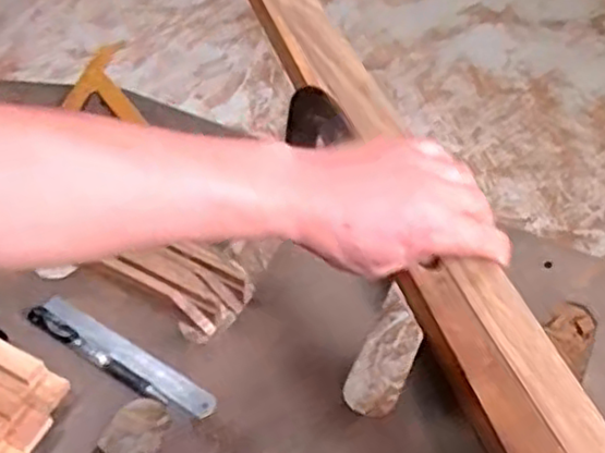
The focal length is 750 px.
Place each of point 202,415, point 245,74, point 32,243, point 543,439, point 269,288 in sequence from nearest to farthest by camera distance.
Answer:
point 32,243 < point 543,439 < point 202,415 < point 269,288 < point 245,74

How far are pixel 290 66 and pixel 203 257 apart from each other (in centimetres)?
22.7

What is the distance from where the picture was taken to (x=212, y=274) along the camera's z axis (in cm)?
61.7

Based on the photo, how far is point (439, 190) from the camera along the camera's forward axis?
1.477 ft

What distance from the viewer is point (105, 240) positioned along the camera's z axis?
0.378 m

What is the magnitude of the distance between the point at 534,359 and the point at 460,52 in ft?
5.349

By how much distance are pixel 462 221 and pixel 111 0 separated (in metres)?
1.907

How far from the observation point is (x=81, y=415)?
0.576 meters

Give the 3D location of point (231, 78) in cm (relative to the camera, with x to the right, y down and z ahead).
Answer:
(-18.3, -38.2, 195.5)

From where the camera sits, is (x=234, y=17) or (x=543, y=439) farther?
(x=234, y=17)

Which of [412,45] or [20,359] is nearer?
[20,359]

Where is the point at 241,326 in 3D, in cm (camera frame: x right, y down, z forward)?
(-5.0, 8.2, 61.8)

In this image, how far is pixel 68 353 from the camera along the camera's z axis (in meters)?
0.596

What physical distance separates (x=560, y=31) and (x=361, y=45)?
23.61 inches

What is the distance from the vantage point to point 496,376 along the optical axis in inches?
21.57

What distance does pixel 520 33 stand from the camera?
2071 millimetres

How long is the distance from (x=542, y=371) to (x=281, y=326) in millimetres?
233

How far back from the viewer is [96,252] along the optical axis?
380mm

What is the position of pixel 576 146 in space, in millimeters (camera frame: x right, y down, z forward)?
(670, -196, 1833)

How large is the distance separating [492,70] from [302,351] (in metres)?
1.531

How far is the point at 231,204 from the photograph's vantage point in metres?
0.402

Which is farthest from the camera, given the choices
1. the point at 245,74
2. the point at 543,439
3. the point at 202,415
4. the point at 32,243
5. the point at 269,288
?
the point at 245,74

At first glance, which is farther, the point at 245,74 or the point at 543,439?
the point at 245,74
